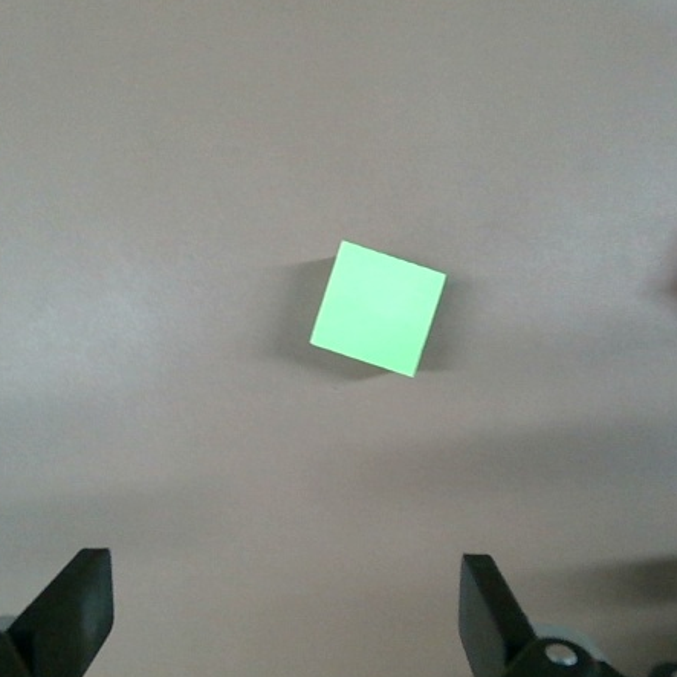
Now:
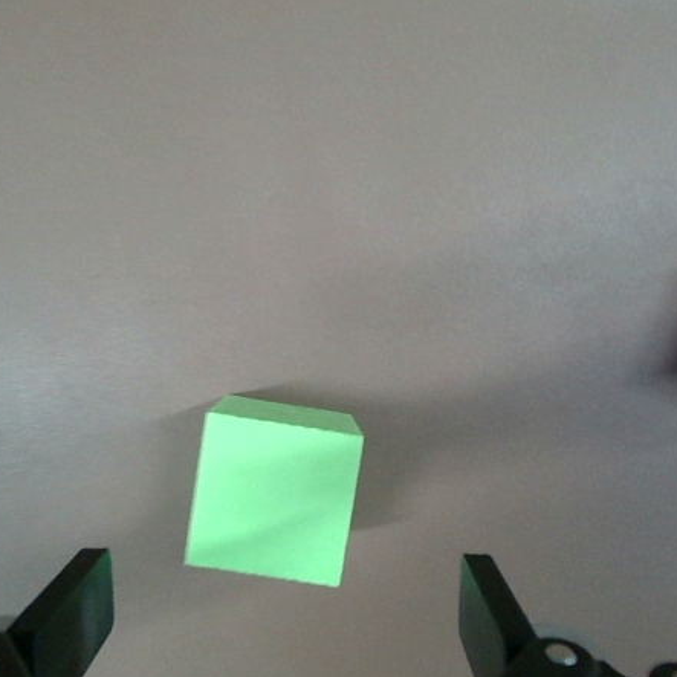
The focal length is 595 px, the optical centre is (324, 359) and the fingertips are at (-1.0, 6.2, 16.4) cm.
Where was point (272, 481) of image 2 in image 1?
[378, 294]
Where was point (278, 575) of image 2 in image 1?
[372, 361]
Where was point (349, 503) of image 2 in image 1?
[428, 321]
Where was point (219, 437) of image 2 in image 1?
[346, 258]
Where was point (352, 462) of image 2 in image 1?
[435, 290]
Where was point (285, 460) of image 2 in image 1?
[389, 282]
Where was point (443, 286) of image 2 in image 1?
[511, 201]
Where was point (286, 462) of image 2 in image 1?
[390, 283]
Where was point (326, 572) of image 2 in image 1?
[406, 363]
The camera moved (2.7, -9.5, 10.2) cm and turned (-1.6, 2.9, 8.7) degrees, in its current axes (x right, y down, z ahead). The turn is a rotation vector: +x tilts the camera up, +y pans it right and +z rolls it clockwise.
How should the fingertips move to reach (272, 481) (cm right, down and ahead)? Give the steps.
Same point in image 1: (378, 294)
Lens distortion: small
With the camera's turn undone = (378, 294) rotated by (1.6, -2.9, -8.7) degrees = (336, 272)
Parallax in y = 272 - 481 = -209 px
Pixels from centre = 272 - 359 = -87 px
Depth = (focal length * move down - pixels from centre * move ahead) / parallax = (595 * (-9.5) - (-87) * 10.2) / (-209) = (-5652.5 - (-887.4)) / (-209) = -4765.1 / (-209) = 22.8 cm
Right of the camera = (x - centre x) * depth / focal length = (272 - 324) * 22.8 / 595 = -2.0 cm
Down from the camera = (y - centre y) * depth / focal length = (481 - 359) * 22.8 / 595 = 4.7 cm
Offset = (right, down, depth) - fingertips = (-2.0, 4.7, 22.8) - (-1.0, 6.2, 16.4) = (-1.0, -1.5, 6.4) cm
Between the fingers? no
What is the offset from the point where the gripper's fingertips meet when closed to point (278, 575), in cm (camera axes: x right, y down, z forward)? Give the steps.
Same point in image 1: (372, 361)
Lens distortion: small
With the camera's turn undone = (372, 361) rotated by (1.6, -2.9, -8.7) degrees = (340, 339)
Parallax in y = 339 - 575 = -236 px
Pixels from centre = 339 - 359 = -20 px
Depth = (focal length * move down - pixels from centre * move ahead) / parallax = (595 * (-9.5) - (-20) * 10.2) / (-236) = (-5652.5 - (-204)) / (-236) = -5448.5 / (-236) = 23.1 cm
Right of the camera = (x - centre x) * depth / focal length = (278 - 324) * 23.1 / 595 = -1.8 cm
Down from the camera = (y - centre y) * depth / focal length = (575 - 359) * 23.1 / 595 = 8.4 cm
Offset = (right, down, depth) - fingertips = (-1.8, 8.4, 23.1) - (-1.0, 6.2, 16.4) = (-0.8, 2.2, 6.7) cm
Between the fingers? no
